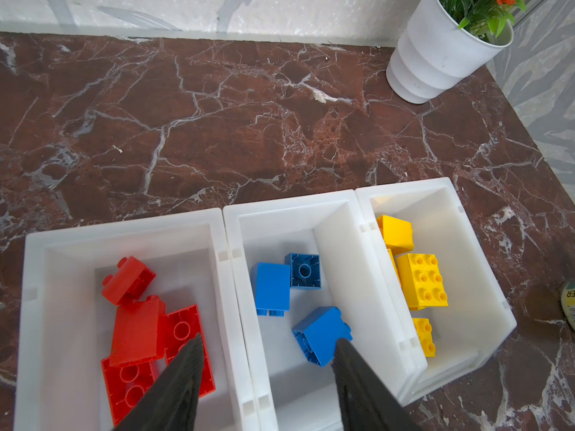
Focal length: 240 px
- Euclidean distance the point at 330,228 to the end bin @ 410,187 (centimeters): 8.6
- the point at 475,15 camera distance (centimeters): 32.1
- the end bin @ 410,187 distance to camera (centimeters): 25.0
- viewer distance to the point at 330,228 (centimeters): 25.2
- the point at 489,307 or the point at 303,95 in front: point at 489,307
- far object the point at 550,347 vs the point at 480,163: point at 480,163
